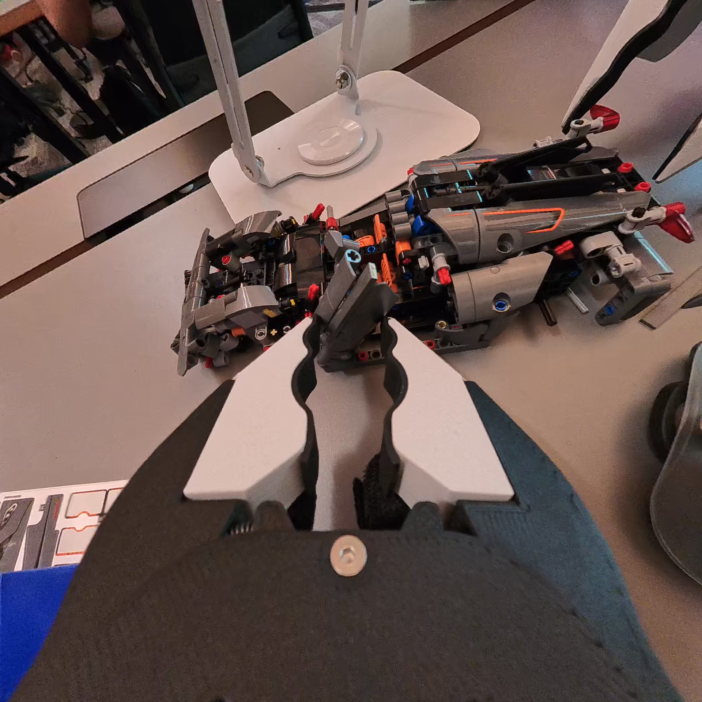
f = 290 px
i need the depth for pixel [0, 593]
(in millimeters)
around 116 mm
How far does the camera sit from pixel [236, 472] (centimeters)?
around 6.6 cm
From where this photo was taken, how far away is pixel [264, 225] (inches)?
around 7.4 in
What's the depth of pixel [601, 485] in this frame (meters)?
around 0.137 m
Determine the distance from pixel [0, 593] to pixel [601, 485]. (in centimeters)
around 25.7 cm
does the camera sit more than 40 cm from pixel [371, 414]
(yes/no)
no
